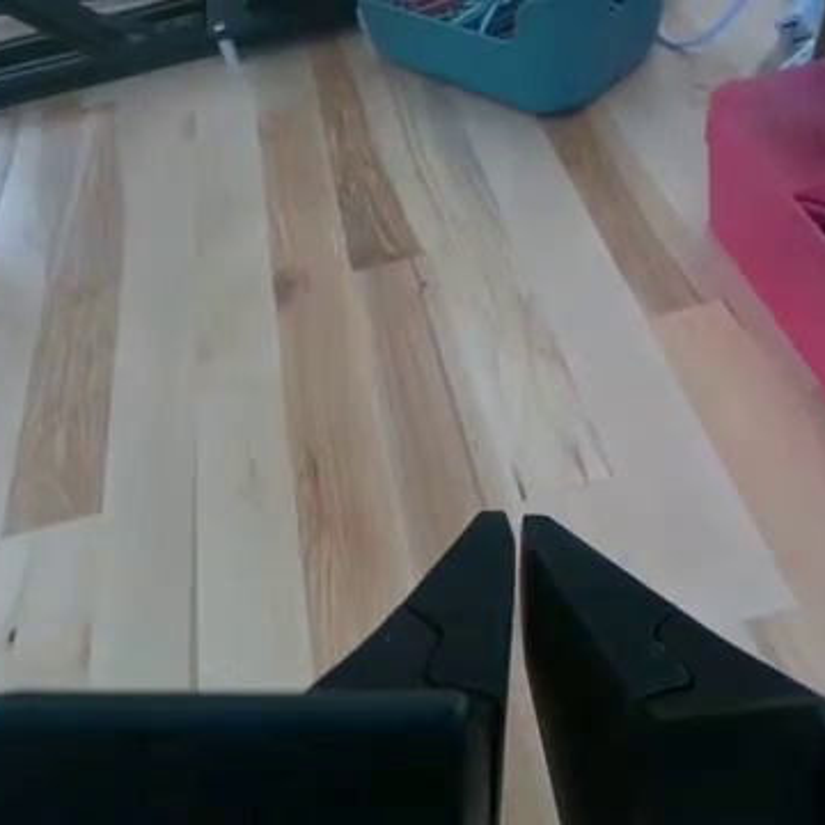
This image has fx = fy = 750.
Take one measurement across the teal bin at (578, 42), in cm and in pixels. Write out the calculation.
Physical size ~ 17.4 cm
Opposite edges: (386, 57), (645, 57)
Size in the image = 645 - 386 = 259 px
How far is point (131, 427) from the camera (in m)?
0.360
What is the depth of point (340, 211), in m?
0.438
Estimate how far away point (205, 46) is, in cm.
57.4
